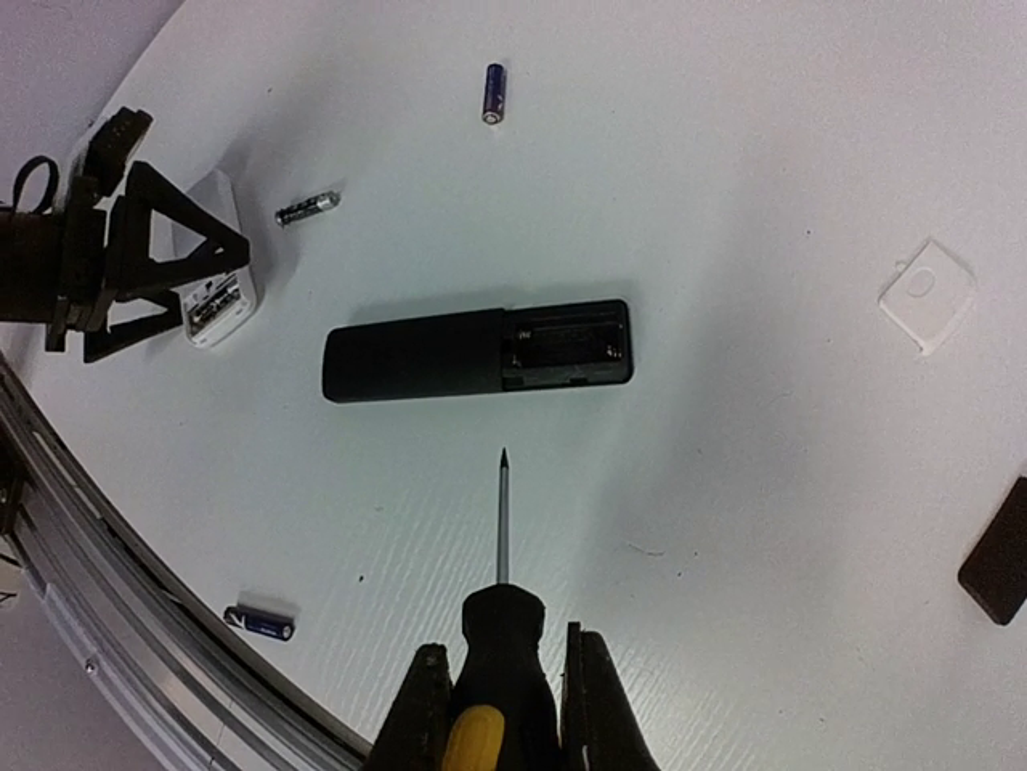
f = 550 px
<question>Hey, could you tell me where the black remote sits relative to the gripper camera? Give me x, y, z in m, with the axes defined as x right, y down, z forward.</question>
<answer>(-0.011, -0.014, 0.245)</answer>
